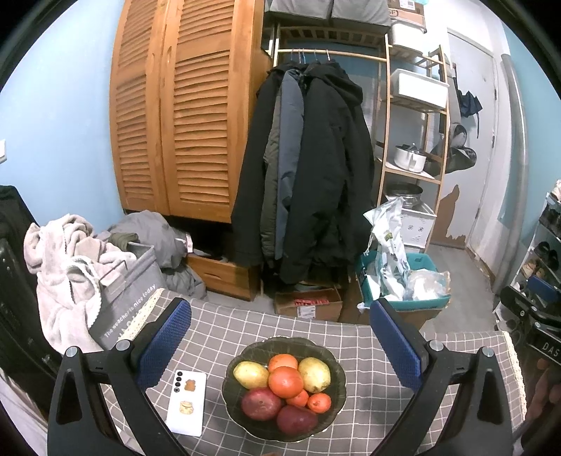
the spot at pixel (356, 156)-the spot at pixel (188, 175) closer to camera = spot at pixel (356, 156)
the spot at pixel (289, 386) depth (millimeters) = 304
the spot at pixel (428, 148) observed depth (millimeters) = 860
